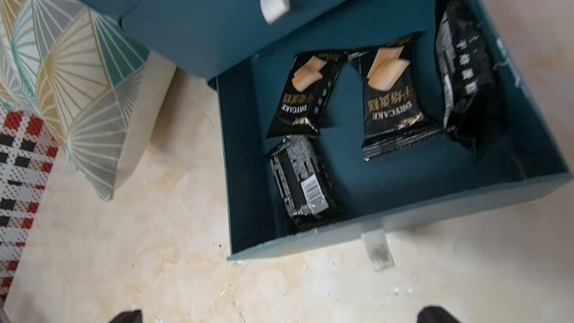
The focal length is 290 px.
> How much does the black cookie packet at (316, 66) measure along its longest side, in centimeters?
7.5 centimeters
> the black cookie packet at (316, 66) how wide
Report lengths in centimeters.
3.9 centimeters
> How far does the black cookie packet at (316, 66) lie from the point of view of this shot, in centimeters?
25.0 centimeters
